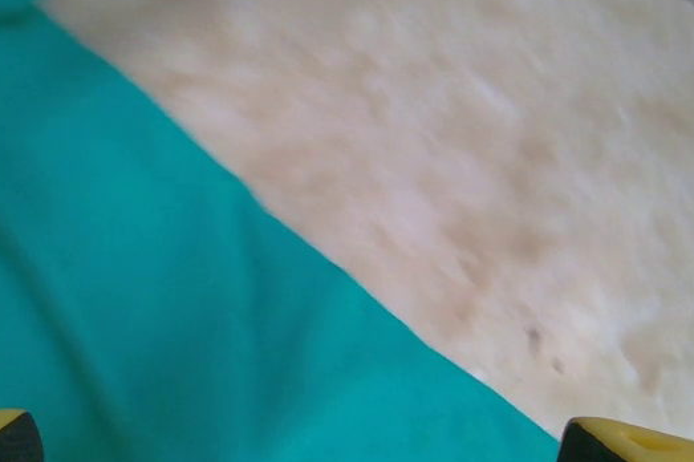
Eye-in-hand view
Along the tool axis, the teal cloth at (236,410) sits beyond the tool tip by 3.5 inches.
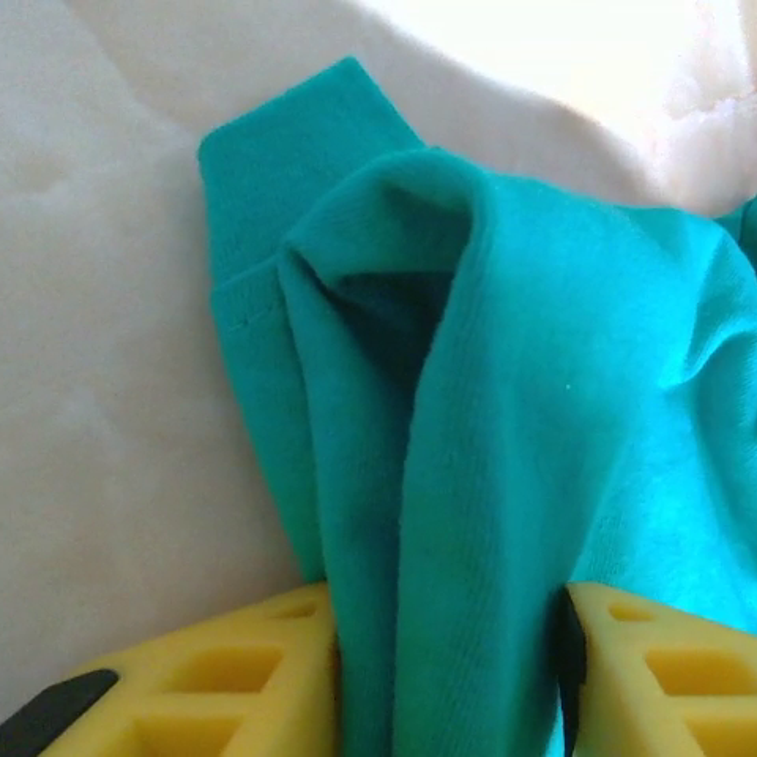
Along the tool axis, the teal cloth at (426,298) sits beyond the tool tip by 0.3 inches.
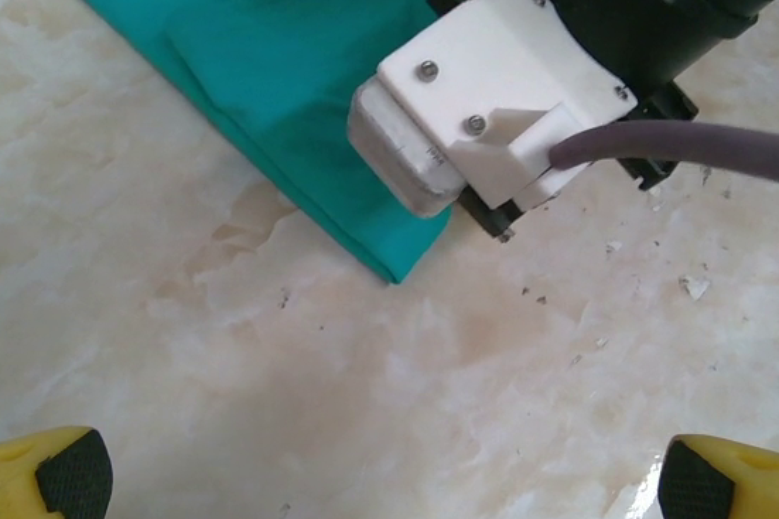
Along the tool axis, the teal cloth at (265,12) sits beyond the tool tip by 10.9 inches.
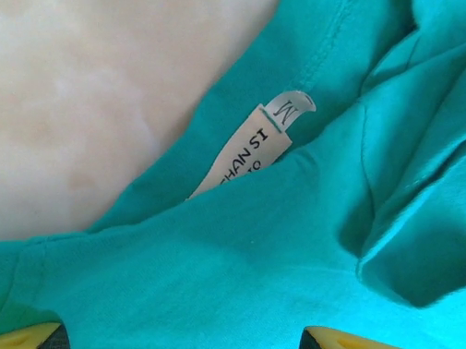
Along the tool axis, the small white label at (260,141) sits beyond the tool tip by 1.1 inches.
